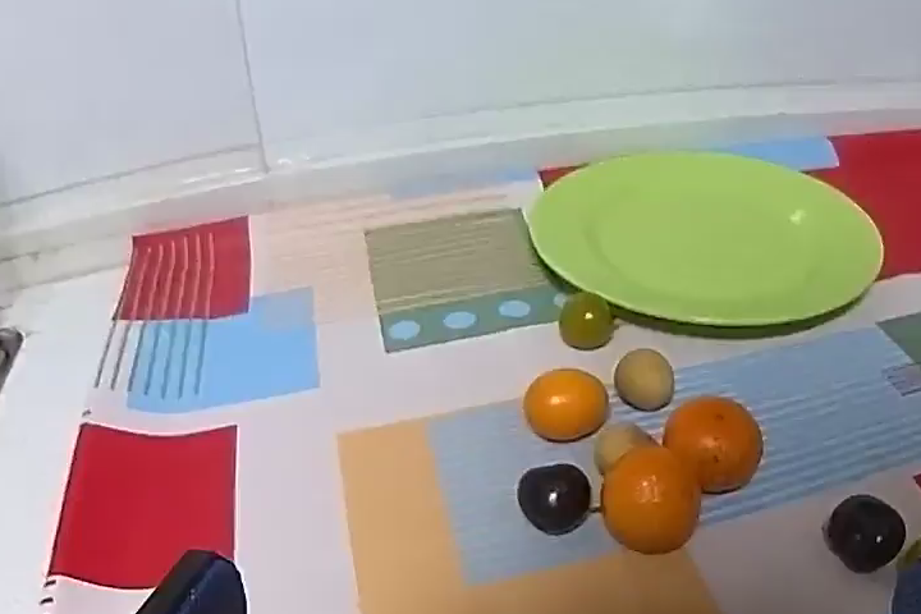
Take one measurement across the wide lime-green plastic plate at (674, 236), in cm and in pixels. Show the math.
True size ≈ 21.7 cm
Opposite edges: (534, 239), (880, 239)
Size in the image = 880 - 534 = 346 px
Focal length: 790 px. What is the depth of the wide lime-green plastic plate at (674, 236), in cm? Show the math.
Distance from the camera = focal length × true size / size in the image = 790 × 21.7 / 346 = 49.5 cm
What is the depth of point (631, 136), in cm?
56.3
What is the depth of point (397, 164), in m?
0.52
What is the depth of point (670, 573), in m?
0.29
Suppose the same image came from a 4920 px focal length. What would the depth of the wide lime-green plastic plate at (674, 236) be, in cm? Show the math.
Distance from the camera = focal length × true size / size in the image = 4920 × 21.7 / 346 = 308.6 cm
